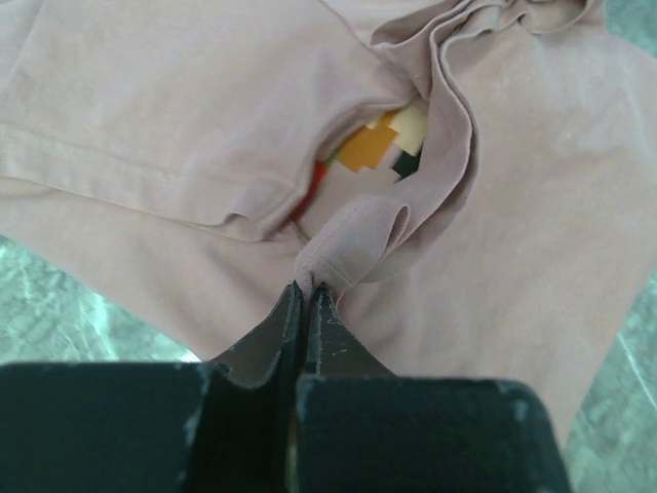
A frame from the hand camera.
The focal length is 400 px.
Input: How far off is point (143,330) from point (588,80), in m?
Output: They're about 0.278 m apart.
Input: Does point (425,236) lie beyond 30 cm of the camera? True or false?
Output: false
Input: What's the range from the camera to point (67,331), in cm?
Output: I'd say 19.9 cm.
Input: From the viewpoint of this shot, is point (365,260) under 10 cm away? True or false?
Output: false
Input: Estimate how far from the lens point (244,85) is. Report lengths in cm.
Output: Close to 22.8 cm.
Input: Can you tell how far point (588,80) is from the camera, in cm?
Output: 22.5 cm.
